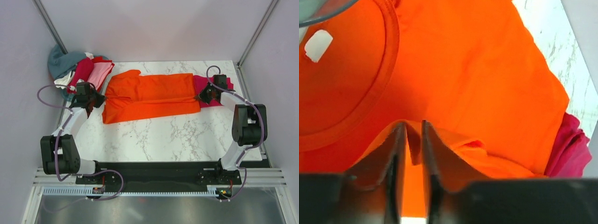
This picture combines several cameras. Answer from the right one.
What is the length of the small white label @ (319, 45) at its widest or tallest, whichever is longer? Report lengths in cm. No need to be exact. Leave out the unit.
=> 3
Ranking the small white label @ (319, 45) and the ribbed collar @ (382, 70) by distance from the camera, which comes out farther?
=> ribbed collar
Report the point-to-point distance between the ribbed collar @ (382, 70) and the small white label @ (319, 45). Report lengths in cm. No need to be exact. Leave out the unit.
=> 7
